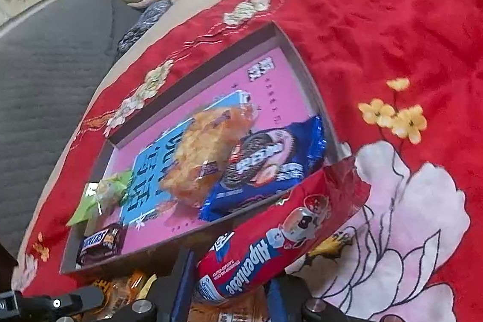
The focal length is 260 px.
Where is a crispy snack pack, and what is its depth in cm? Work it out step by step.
Location: (207, 141)
Edge pixels: (174, 197), (232, 106)
Size in pixels = √((232 - 174)² + (197 - 106)²) = 108 px
True size ≈ 8.2 cm
Distance = focal length · true size / size in pixels = 260 · 8.2 / 108 = 19.7 cm
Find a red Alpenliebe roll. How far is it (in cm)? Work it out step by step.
Location: (248, 256)
Edge pixels: (262, 211), (295, 260)
Size in pixels = √((295 - 262)² + (260 - 211)²) = 59 px
True size ≈ 2.2 cm
Distance = focal length · true size / size in pixels = 260 · 2.2 / 59 = 9.7 cm
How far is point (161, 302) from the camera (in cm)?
8.1
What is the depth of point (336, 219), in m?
0.09
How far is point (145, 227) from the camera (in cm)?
23.2
